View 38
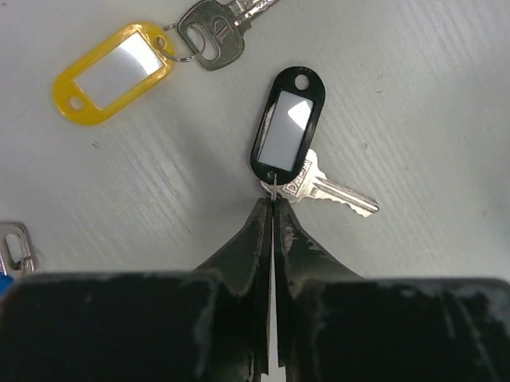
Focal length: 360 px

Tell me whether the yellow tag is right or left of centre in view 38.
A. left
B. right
A. left
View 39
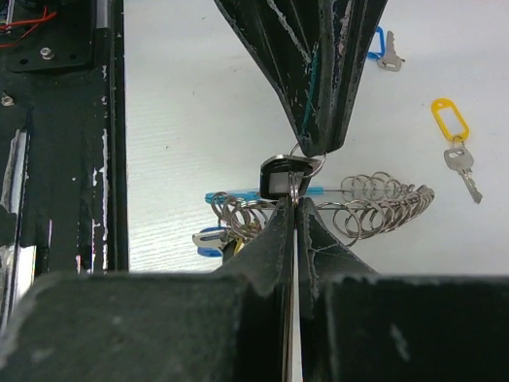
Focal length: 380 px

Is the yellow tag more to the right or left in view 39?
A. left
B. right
B. right
